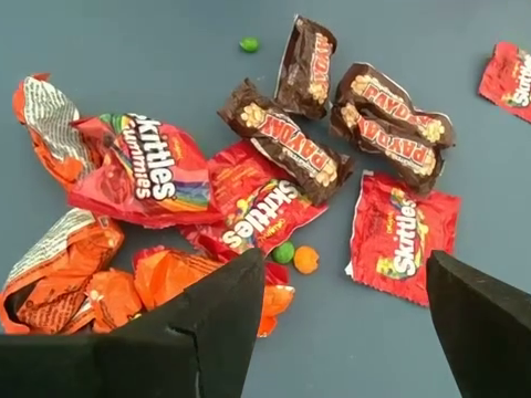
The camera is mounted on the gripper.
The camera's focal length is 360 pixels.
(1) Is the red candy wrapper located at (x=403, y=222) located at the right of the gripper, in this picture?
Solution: Yep
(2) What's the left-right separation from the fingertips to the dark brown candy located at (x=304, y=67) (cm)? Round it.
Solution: 2 centimeters to the left
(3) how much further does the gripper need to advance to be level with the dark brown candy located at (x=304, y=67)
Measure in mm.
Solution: Approximately 182 millimeters
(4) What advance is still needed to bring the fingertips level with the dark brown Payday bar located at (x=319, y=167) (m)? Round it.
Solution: Approximately 0.12 meters
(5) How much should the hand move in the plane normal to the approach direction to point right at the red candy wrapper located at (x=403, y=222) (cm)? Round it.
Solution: 5 centimeters to the right, 4 centimeters down
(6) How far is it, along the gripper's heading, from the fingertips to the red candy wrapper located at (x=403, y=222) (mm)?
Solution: Approximately 122 millimeters
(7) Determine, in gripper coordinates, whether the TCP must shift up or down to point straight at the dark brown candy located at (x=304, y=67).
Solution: Up
